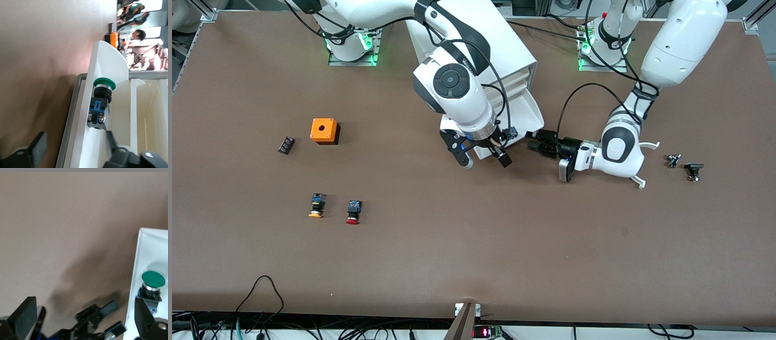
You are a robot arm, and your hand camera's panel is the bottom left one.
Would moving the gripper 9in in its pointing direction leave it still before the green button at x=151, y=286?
No
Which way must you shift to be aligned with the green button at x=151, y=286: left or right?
Right
